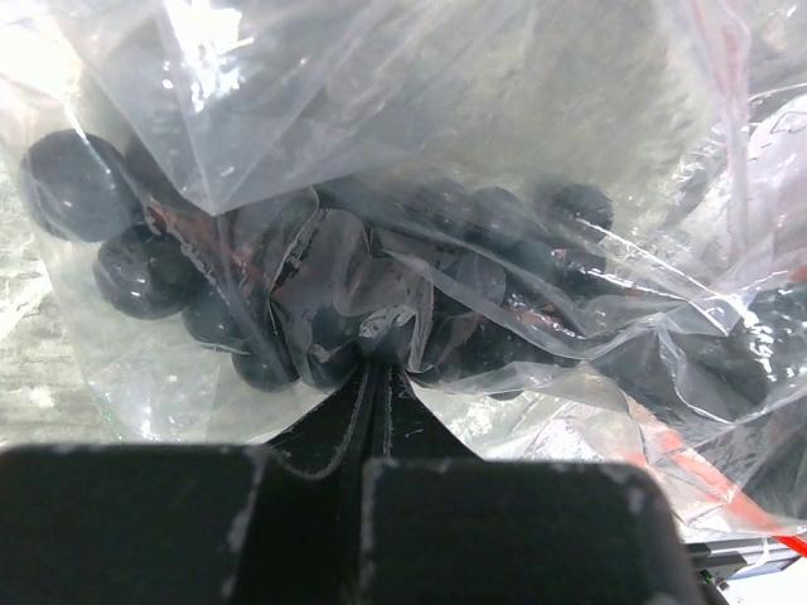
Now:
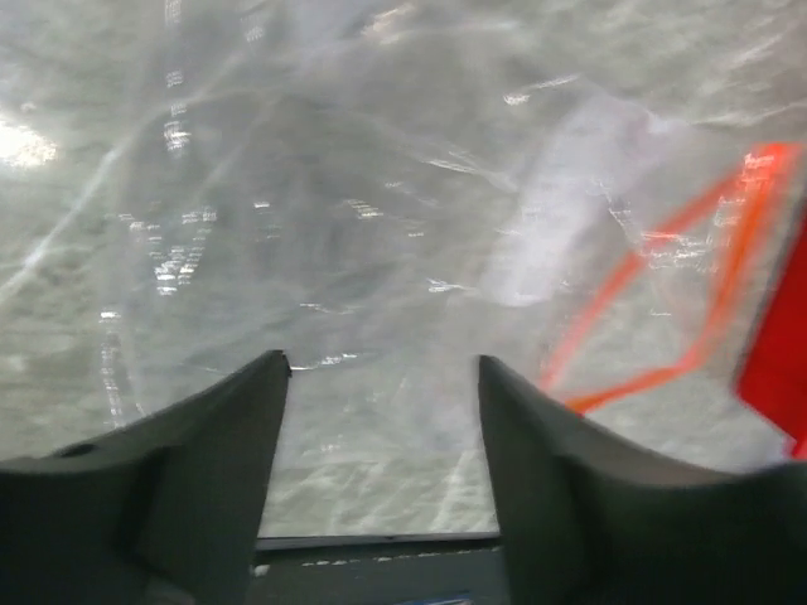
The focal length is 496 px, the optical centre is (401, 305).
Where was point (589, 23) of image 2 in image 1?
out of view
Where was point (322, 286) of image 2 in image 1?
hidden
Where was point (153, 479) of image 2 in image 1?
on the gripper
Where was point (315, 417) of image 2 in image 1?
hidden
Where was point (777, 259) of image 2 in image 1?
out of view
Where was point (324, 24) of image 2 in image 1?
out of view
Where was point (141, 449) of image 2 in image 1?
on the gripper
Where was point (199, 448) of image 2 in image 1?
on the gripper
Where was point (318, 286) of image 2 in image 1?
hidden
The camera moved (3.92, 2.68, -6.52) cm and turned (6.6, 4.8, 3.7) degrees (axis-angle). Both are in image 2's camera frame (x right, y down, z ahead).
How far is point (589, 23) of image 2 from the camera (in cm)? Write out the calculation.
In image 1: out of view, so can't triangulate
Depth ≈ 22.2 cm
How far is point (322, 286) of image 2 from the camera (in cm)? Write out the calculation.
In image 1: hidden, so can't triangulate
Depth ≈ 23.3 cm
